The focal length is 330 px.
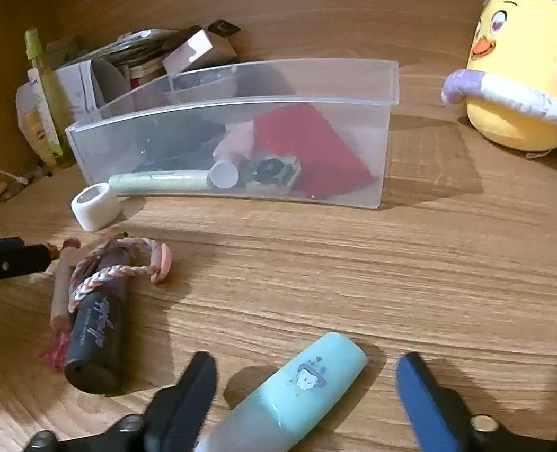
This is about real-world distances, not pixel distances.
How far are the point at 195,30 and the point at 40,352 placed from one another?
1.316 ft

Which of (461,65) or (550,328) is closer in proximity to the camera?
(550,328)

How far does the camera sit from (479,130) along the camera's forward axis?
0.275 m

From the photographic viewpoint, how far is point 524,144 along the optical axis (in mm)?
235

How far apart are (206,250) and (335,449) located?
0.442ft

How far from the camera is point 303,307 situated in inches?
5.86

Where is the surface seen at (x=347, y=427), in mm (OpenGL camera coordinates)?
(24, -72, -100)

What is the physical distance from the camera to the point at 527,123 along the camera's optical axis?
0.209 metres

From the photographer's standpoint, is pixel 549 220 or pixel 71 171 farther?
pixel 71 171

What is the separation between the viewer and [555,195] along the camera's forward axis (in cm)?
20.1

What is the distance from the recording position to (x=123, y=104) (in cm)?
28.9

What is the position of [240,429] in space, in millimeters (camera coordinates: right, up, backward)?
(-14, -66, -91)

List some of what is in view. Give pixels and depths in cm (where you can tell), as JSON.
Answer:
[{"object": "mint highlighter", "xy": [284, 415], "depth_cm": 9.4}, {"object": "braided pink cord", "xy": [96, 280]}, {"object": "clear plastic bin", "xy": [380, 84]}, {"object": "white tape roll", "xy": [95, 206], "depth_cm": 22.7}, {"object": "yellow bunny-eared plush", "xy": [525, 79], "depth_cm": 19.6}]

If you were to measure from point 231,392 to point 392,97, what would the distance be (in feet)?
0.559

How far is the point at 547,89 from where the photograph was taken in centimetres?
18.7

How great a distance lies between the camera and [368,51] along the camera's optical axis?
0.372m

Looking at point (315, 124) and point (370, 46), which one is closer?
point (315, 124)

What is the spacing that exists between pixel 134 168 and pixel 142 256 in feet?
0.289
